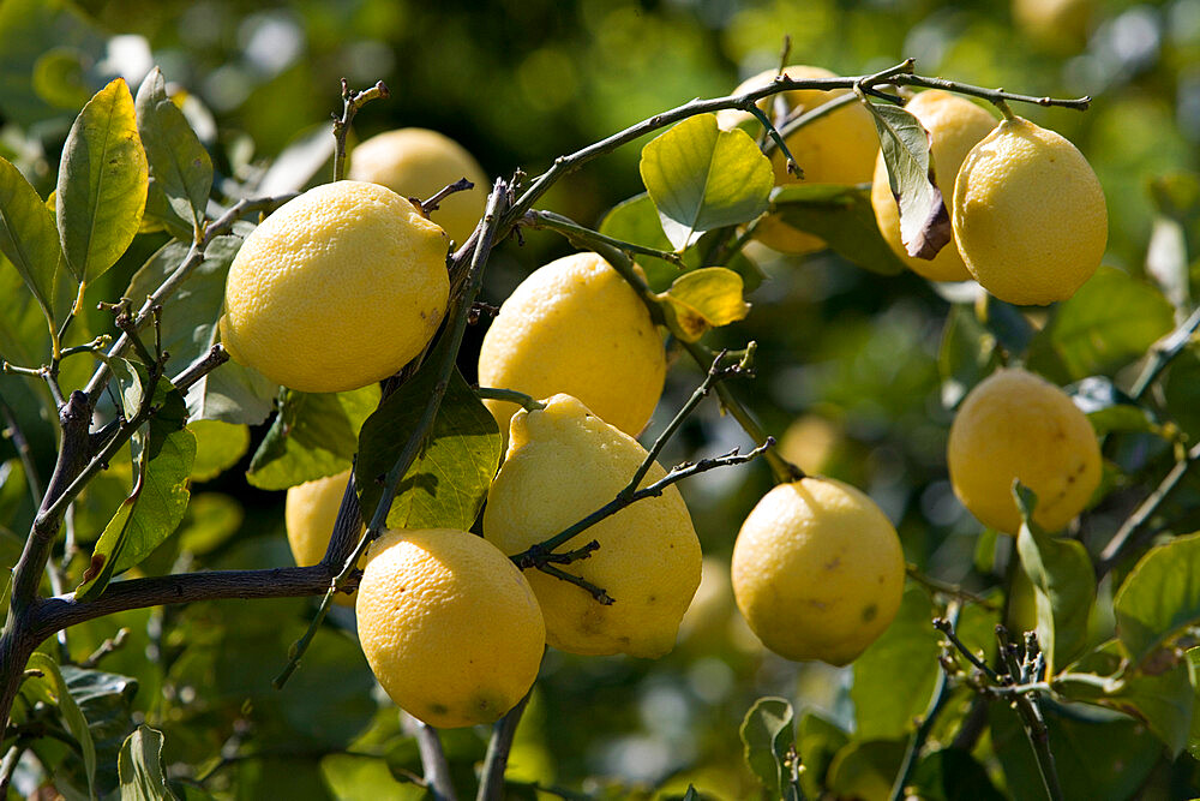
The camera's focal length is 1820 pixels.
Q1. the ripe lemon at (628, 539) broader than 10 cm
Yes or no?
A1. no

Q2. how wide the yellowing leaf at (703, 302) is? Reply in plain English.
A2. The width across the yellowing leaf at (703, 302) works out to 2.0 cm.

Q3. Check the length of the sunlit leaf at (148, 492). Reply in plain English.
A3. The object referred to as the sunlit leaf at (148, 492) is roughly 6.6 cm long.

